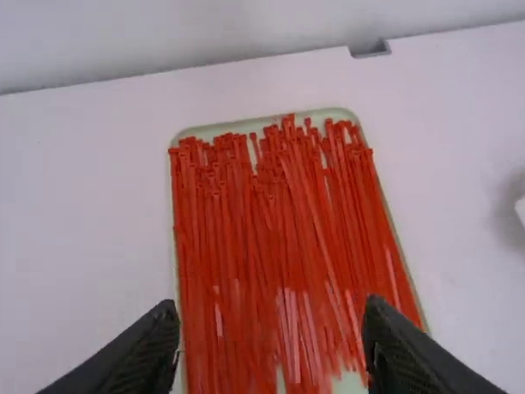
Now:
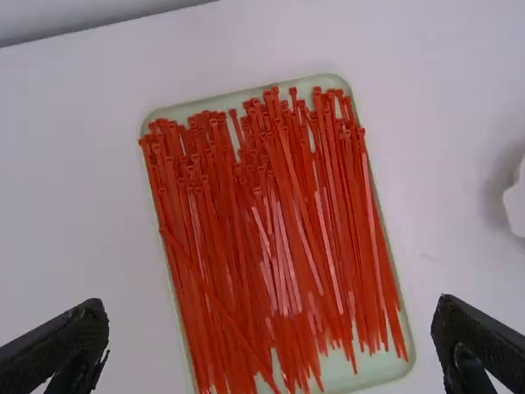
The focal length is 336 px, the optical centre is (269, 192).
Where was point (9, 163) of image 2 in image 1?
[50, 167]
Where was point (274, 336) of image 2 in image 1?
[281, 352]
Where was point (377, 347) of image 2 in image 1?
hidden
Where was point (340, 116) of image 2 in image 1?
[349, 141]
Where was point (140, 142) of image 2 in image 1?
[169, 151]
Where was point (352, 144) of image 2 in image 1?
[361, 163]
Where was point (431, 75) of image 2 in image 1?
[429, 114]
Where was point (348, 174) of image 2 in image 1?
[359, 188]
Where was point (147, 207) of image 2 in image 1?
[165, 209]
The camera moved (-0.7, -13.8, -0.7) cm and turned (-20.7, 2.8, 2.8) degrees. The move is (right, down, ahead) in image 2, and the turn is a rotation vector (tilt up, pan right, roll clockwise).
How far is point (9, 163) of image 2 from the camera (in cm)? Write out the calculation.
Match in image 1: (50, 167)
Lens distortion: small
With the camera's turn undone = (50, 167) rotated by (20.7, -2.8, -2.8) degrees = (-1, 46)
Shift in y = 46 − 163 = -117 px
Pixels from centre = 46 − 192 = -146 px
Depth = (focal length × move down − pixels from centre × move ahead) / shift = (336 × (-13.8) − (-146) × (-0.7)) / (-117) = (-4636.8 − 102.2) / (-117) = -4739 / (-117) = 40.5 cm
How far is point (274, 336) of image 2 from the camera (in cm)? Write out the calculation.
Match in image 1: (281, 352)
Lens distortion: small
With the camera's turn undone = (281, 352) rotated by (20.7, -2.8, -2.8) degrees = (268, 220)
Shift in y = 220 − 336 = -116 px
Pixels from centre = 220 − 192 = 28 px
Depth = (focal length × move down − pixels from centre × move ahead) / shift = (336 × (-13.8) − 28 × (-0.7)) / (-116) = (-4636.8 − (-19.6)) / (-116) = -4617.2 / (-116) = 39.8 cm
